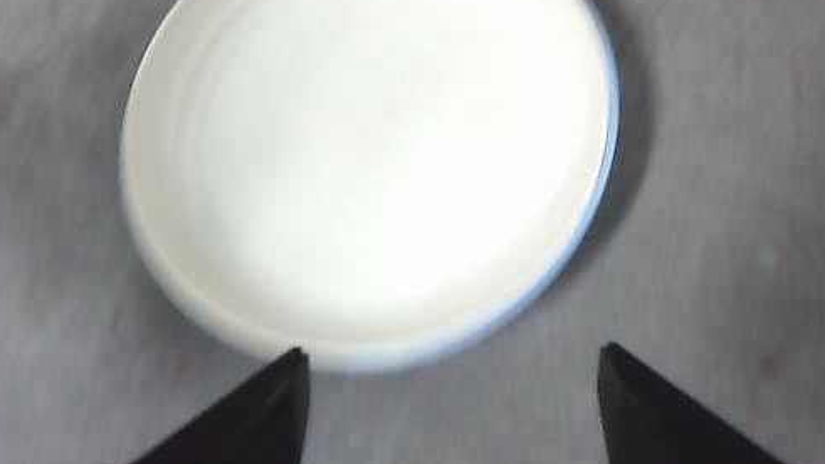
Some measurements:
Moving forward 30 centimetres along where it's aimed, does the hand stay short of the thin blue crescent at [610, 142]?
Answer:
No.
Quick one: is the thin blue crescent at [610, 142] leftward of the tool tip?
Answer:
No.
Which direction and how far sideways to align the fingertips with the white plate at [372, 125] (cm)? Leave out the unit. Use signs: + is right.
Answer:
-3.5
